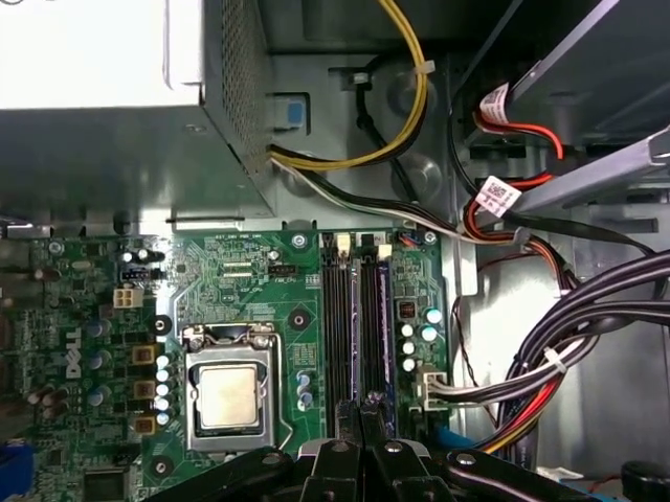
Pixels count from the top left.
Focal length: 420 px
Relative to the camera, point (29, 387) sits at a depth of 0.219m.
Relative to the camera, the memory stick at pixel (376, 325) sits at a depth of 0.221m.
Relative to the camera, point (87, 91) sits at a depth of 0.089m.
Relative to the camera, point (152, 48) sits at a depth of 0.090m.
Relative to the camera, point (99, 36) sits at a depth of 0.089m.
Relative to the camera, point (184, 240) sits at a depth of 0.228m.
